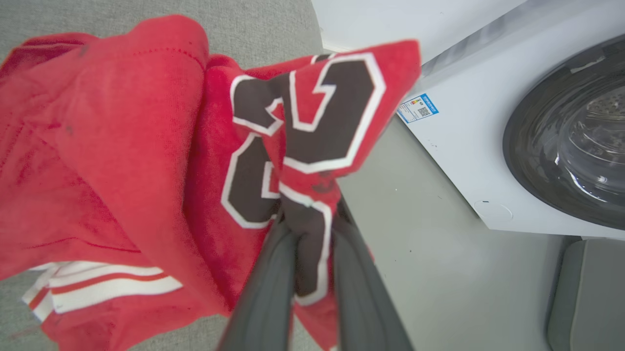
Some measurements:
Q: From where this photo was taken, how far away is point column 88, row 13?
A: About 5.6 inches
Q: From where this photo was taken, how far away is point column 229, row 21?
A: About 7.6 inches
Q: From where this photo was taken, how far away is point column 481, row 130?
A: About 22.8 inches
